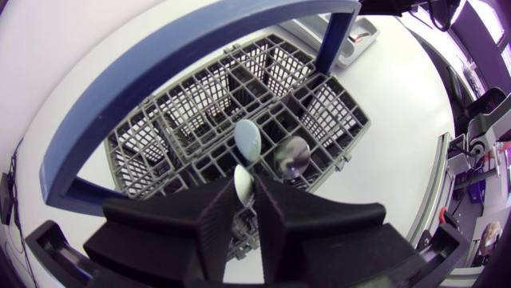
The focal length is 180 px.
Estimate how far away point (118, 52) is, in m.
0.34
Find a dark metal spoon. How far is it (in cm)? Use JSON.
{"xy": [291, 154], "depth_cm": 11.6}
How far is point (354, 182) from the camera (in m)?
0.24
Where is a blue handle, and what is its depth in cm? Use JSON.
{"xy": [160, 48], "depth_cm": 4.2}
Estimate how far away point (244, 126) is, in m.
0.11
